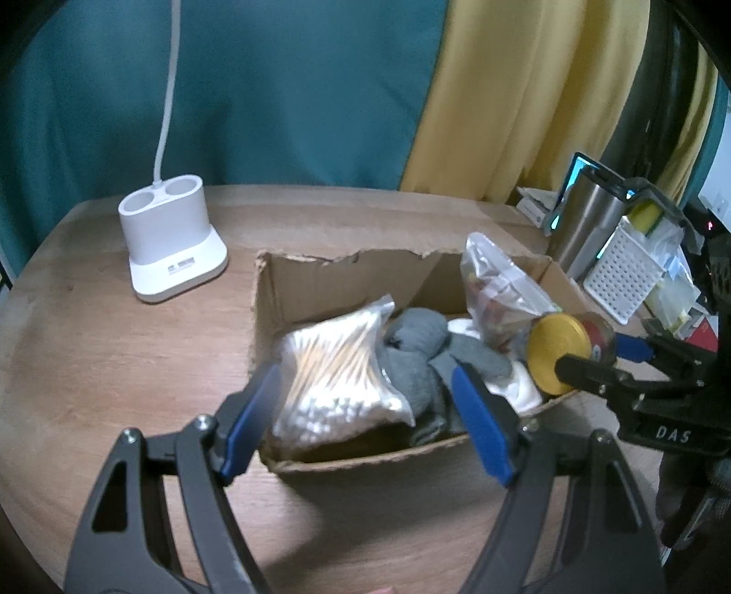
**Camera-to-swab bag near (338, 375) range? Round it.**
approximately 13 cm

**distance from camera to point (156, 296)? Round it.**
approximately 19 cm

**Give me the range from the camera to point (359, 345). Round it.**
approximately 15 cm

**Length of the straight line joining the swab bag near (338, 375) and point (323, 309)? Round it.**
approximately 8 cm

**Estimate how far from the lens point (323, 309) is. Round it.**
approximately 20 cm

